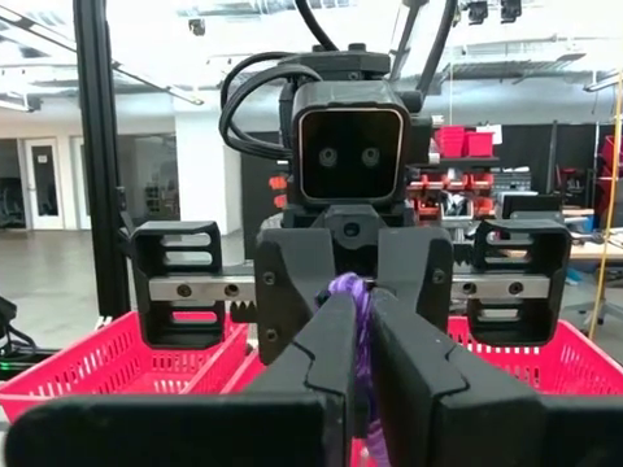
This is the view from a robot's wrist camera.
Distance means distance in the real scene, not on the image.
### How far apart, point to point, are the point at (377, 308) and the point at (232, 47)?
477 centimetres

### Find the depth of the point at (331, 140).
18 centimetres

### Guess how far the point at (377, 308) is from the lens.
9 centimetres

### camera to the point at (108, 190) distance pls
59 centimetres

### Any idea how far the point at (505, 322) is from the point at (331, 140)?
12 centimetres

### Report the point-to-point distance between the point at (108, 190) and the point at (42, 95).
535 centimetres

